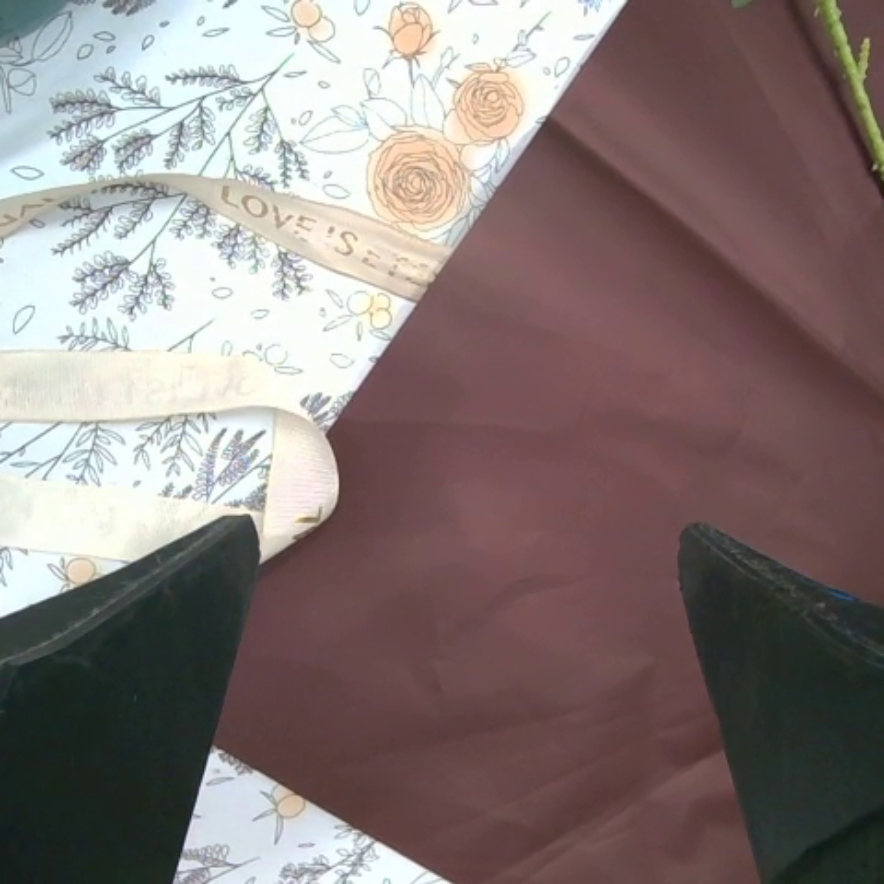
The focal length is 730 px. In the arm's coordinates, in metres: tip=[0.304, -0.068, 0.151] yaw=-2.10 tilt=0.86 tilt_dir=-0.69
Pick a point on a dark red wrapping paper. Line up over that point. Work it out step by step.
Dark red wrapping paper: at (676, 332)
Going straight down, the gripper lands at: (405, 485)
Error right in the image ≈ 0.111 m
Error up in the image ≈ 0.062 m
Image right, in the arm's axes = (cos(yaw), sin(yaw)) = (cos(-2.10), sin(-2.10)) = (-0.505, -0.863)
Image up, in the arm's axes = (-sin(yaw), cos(yaw)) = (0.863, -0.505)
Move = error right × image right + error up × image up = 0.111 × (-0.505, -0.863) + 0.062 × (0.863, -0.505) = (-0.003, -0.127) m
New position = tip + move = (0.304, -0.068) + (-0.003, -0.127) = (0.301, -0.195) m
Length of the move = √((-0.003)² + (-0.127)²) = 0.127 m
Lined up to begin with (within 0.02 m)? 0.127 ≥ 0.02, so no
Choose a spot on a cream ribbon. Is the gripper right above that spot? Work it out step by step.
Cream ribbon: at (37, 385)
Going straight down, the gripper lands at: (405, 485)
Error right in the image ≈ -0.131 m
Error up in the image ≈ 0.037 m
Image right, in the arm's axes = (cos(yaw), sin(yaw)) = (cos(-2.10), sin(-2.10)) = (-0.505, -0.863)
Image up, in the arm's axes = (-sin(yaw), cos(yaw)) = (0.863, -0.505)
Move = error right × image right + error up × image up = -0.131 × (-0.505, -0.863) + 0.037 × (0.863, -0.505) = (0.098, 0.094) m
New position = tip + move = (0.304, -0.068) + (0.098, 0.094) = (0.402, 0.026) m
Length of the move = √(0.098² + 0.094²) = 0.136 m
Lined up (within 0.02 m)? 0.136 ≥ 0.02, so no
